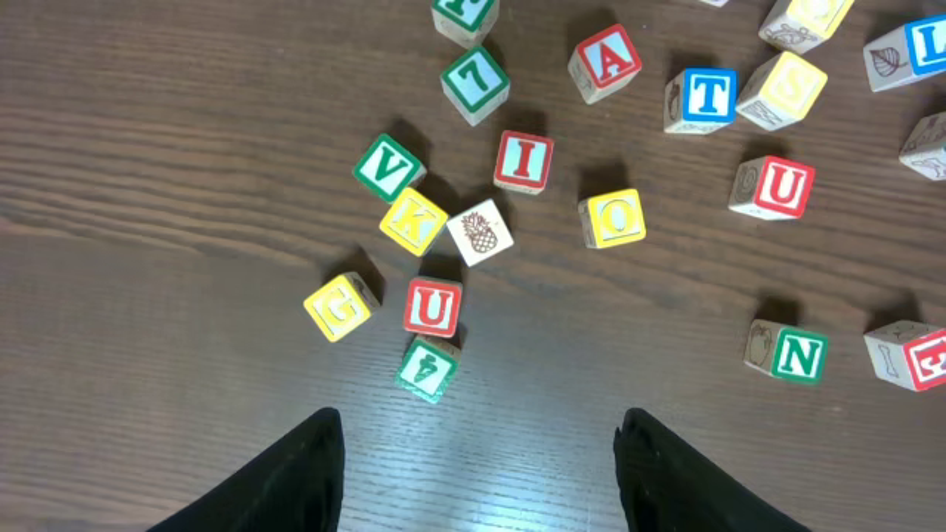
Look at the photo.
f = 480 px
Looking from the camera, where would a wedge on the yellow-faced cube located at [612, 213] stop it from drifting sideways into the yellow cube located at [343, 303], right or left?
left
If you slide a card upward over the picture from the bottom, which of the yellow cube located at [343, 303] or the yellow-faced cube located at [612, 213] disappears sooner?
the yellow cube
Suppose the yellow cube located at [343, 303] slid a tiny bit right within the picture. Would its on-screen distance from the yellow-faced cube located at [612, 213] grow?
no
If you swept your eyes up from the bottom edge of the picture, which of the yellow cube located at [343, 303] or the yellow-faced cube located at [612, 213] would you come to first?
the yellow cube
